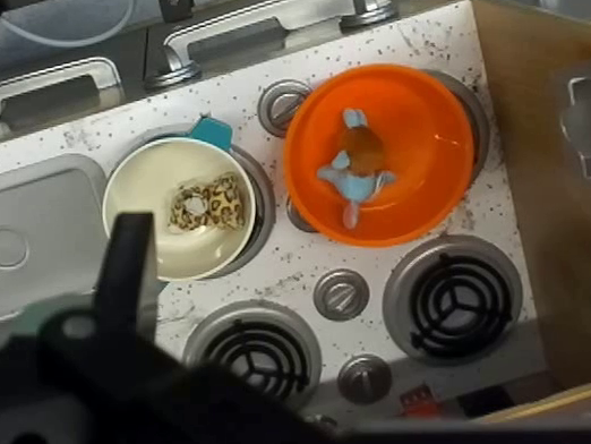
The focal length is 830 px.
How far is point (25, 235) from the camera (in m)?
0.782
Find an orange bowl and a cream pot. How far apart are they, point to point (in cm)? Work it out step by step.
Orange bowl: pixel (426, 176), depth ~ 69.6 cm
Cream pot: pixel (143, 187), depth ~ 72.5 cm
Offset in the image plane ~ 24.1 cm
Depth offset = 72.5 - 69.6 = 2.9 cm
Total distance = sqrt(offset in the image plane**2 + depth offset**2) = sqrt(24.1**2 + 2.9**2) = 24.3 cm
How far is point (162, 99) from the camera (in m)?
0.734
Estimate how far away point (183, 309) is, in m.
0.782
